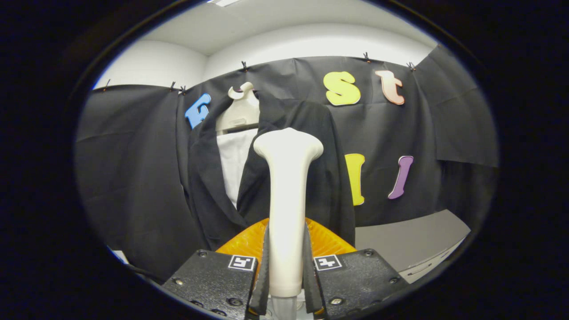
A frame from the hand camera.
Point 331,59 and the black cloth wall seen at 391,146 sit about 69 cm from each other.
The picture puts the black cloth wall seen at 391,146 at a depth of 62 cm.
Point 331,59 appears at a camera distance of 62 cm.
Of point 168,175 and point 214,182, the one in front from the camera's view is point 214,182.
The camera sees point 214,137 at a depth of 30 cm.
